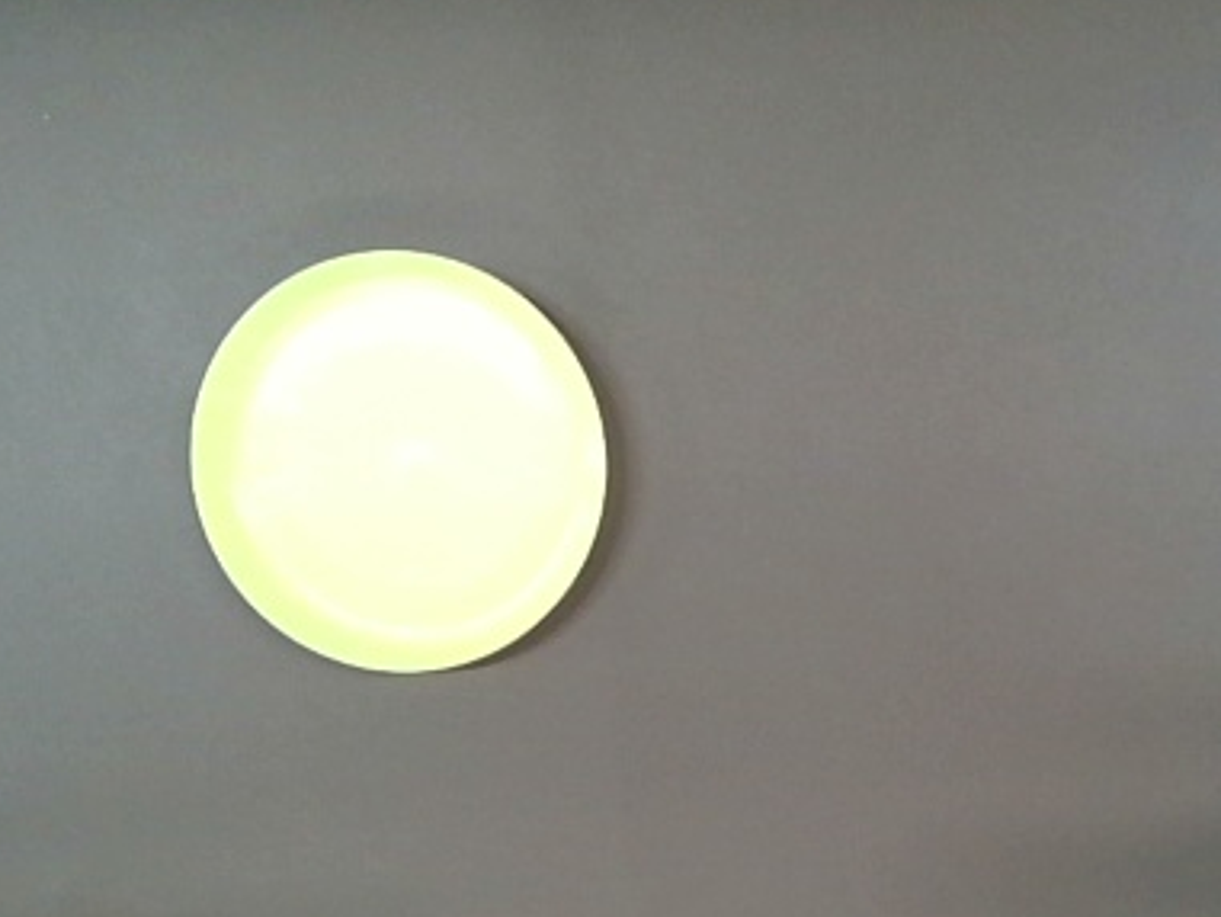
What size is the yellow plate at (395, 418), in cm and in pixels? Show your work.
Physical size ≈ 18.6 cm
Edge pixels: (398, 251), (398, 671)
Size in the image = 671 − 251 = 420 px
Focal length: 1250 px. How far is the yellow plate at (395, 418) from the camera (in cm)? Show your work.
Depth = focal length × physical size / size in the image = 1250 × 18.6 / 420 = 55.4 cm
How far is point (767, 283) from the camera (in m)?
0.552
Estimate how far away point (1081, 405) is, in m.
0.555
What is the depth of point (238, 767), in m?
0.578
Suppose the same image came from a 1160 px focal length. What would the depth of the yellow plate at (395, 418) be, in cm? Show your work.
Depth = focal length × physical size / size in the image = 1160 × 18.6 / 420 = 51.4 cm
